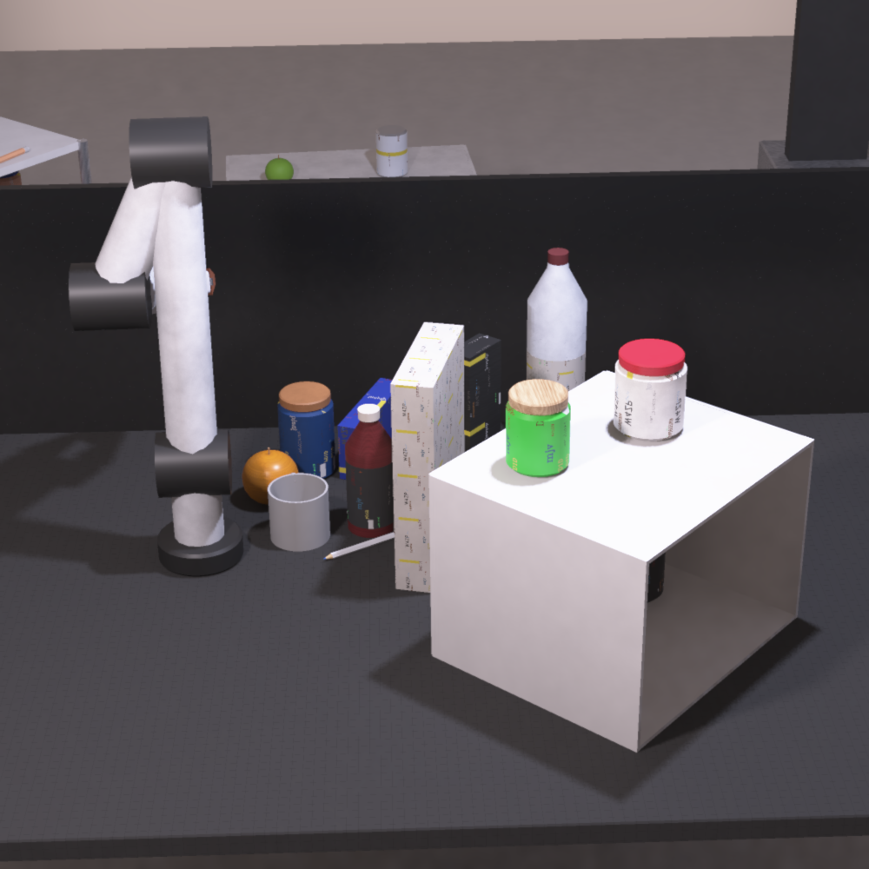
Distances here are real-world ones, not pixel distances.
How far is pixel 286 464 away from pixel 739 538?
66.1 cm

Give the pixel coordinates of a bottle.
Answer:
(369, 476)

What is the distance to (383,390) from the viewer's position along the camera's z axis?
278.6cm

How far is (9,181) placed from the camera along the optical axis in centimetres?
340.1

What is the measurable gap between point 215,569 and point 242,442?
0.383m

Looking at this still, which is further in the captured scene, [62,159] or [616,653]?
[62,159]

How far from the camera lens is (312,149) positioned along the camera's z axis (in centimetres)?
590.7

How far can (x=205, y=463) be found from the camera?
2431mm

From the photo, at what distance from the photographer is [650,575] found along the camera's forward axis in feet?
7.831

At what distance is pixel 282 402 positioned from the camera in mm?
2674

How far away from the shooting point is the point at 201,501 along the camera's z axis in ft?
8.088

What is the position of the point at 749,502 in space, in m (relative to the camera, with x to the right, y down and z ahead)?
(0.405, 0.088, 2.364)

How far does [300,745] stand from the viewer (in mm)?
2162

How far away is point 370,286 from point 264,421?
318 mm

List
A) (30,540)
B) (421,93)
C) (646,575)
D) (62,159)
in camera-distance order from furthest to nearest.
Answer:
(421,93)
(62,159)
(30,540)
(646,575)

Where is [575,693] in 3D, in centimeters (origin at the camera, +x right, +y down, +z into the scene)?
(16.7, 30.5, 217.3)

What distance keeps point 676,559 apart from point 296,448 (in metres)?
0.586

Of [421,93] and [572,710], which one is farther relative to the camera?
[421,93]
